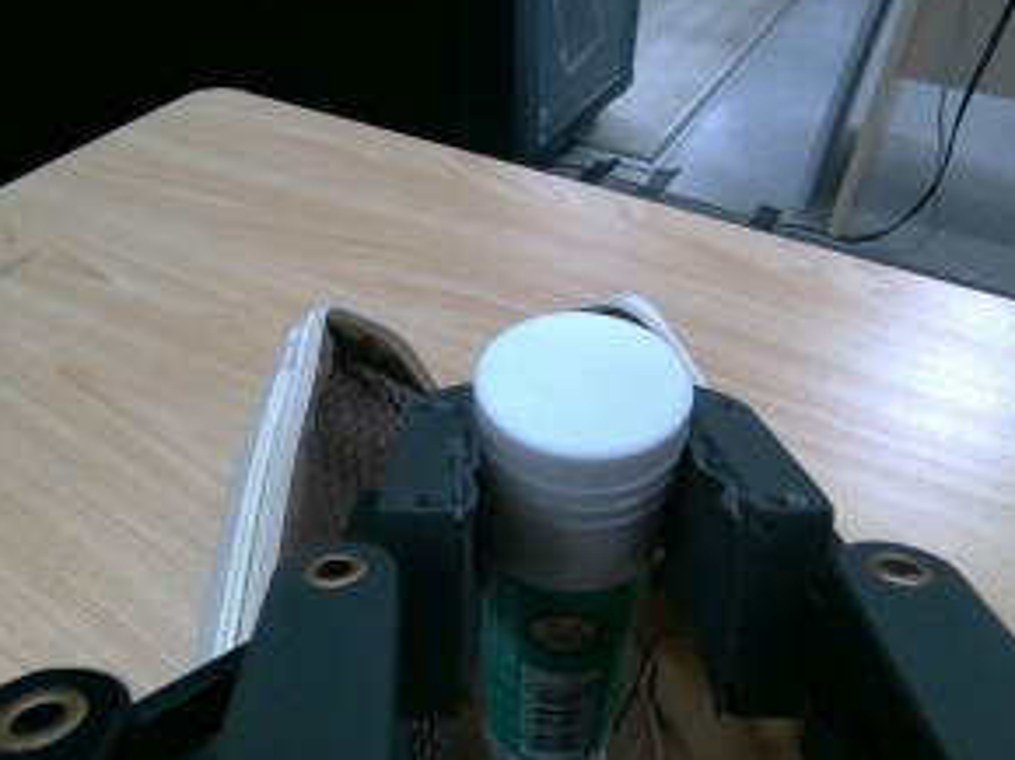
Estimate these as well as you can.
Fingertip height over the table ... 5.3 in
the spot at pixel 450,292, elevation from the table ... 0.0 in
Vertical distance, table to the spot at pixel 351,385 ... 3.2 in
